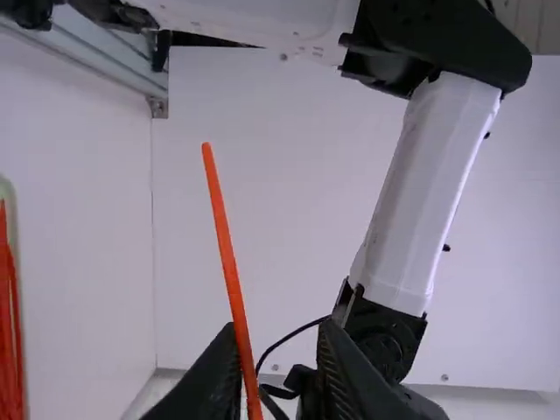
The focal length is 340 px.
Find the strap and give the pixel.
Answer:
(226, 255)

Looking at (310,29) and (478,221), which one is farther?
(478,221)

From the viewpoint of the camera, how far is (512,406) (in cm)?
80.0

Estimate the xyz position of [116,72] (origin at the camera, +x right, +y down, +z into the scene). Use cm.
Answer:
(-27.1, -23.4, 56.1)

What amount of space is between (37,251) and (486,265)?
87.4cm

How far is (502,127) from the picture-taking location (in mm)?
754

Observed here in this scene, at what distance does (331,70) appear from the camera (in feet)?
2.46

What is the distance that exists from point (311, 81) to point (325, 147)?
0.482 feet

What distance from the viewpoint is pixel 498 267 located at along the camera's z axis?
0.79 metres

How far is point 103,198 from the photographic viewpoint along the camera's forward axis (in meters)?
0.59

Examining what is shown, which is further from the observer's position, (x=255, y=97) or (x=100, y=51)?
(x=255, y=97)

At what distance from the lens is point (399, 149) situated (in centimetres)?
27.8

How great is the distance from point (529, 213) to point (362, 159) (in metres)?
0.40

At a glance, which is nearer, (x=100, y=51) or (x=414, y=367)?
(x=100, y=51)

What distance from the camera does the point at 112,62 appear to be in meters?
0.54

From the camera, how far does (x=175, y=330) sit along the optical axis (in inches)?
33.33

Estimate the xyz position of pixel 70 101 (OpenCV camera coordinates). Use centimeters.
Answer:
(-30.8, -16.5, 49.7)

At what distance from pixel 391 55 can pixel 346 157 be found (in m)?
0.52
